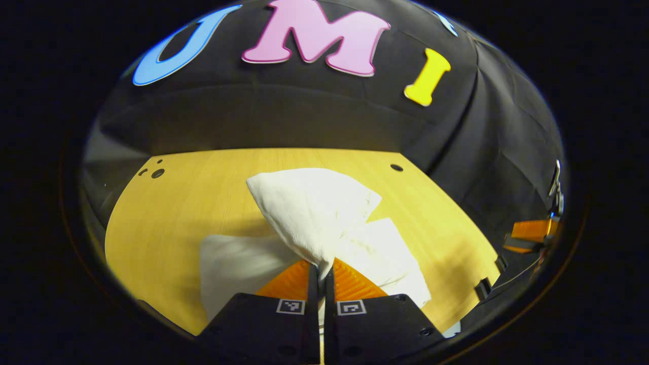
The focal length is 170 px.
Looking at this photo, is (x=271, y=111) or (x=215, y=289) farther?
(x=271, y=111)

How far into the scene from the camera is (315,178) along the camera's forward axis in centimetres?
18.4

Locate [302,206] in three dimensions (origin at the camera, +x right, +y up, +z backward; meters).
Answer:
(-0.020, -0.024, -0.156)

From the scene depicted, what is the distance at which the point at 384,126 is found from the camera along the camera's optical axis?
1.907 ft

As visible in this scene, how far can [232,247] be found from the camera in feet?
0.70

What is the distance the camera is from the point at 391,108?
0.51 metres

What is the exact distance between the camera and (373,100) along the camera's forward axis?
464 mm

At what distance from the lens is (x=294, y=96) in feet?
1.26

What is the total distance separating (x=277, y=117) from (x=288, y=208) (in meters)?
0.39

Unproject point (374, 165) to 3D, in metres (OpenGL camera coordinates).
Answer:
(0.193, 0.086, -0.586)

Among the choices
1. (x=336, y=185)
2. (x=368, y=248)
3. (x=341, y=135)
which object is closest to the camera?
(x=336, y=185)

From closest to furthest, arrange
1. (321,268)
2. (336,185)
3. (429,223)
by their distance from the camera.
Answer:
(321,268), (336,185), (429,223)

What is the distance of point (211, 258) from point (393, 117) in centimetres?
72.3

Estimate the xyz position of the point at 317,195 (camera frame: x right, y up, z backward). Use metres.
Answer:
(-0.007, -0.012, -0.171)

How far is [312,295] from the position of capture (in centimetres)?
7.8

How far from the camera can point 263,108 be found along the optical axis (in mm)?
385

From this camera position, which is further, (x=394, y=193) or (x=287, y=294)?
(x=394, y=193)

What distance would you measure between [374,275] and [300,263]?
6.13 inches

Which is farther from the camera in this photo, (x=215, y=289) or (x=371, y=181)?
(x=371, y=181)

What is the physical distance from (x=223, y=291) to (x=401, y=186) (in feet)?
1.85

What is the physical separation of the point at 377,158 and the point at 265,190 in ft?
1.92

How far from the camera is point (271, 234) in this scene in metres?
0.26

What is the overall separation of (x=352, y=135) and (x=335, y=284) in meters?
0.57
